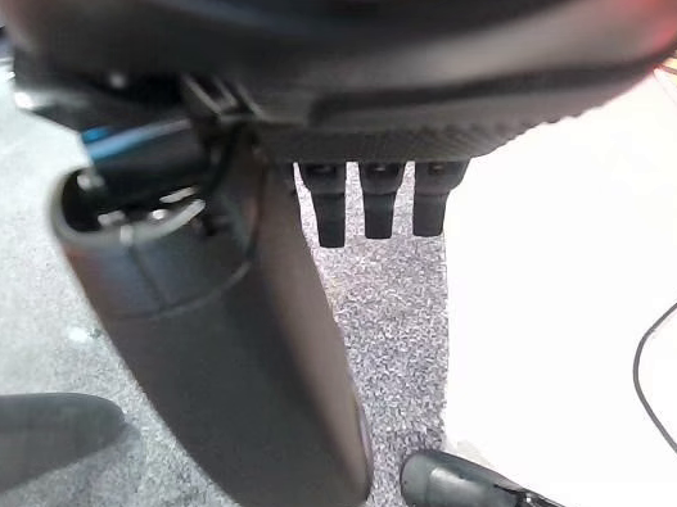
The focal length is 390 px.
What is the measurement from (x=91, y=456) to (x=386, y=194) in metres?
0.525

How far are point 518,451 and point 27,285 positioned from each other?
71.8 cm

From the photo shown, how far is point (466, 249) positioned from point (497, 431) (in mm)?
255

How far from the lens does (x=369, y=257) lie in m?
0.590

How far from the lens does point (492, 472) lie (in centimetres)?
40.2

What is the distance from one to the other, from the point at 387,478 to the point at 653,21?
1.595 ft

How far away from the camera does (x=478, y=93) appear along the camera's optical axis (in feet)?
0.160

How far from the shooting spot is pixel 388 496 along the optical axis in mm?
431

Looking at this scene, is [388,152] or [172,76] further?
[388,152]

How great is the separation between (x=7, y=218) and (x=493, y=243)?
2.634ft

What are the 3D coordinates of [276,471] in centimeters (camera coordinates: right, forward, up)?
(-1.2, 7.2, -4.1)

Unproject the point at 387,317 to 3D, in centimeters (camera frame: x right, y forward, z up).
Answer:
(6.7, 53.1, -8.9)

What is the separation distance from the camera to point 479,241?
1.938 feet

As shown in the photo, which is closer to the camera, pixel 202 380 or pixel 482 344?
pixel 202 380

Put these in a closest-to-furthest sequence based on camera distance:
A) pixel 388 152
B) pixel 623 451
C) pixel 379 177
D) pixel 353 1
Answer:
1. pixel 353 1
2. pixel 388 152
3. pixel 379 177
4. pixel 623 451

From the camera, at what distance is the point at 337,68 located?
45mm

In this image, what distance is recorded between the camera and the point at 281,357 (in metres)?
0.061

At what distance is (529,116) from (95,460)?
58.0 cm

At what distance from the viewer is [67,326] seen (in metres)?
0.543

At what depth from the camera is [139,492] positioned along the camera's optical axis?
44.2 cm

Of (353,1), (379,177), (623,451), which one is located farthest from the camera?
(623,451)

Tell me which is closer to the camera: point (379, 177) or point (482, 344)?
point (379, 177)

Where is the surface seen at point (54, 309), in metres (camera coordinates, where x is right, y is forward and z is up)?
(-0.407, 0.560, -0.082)
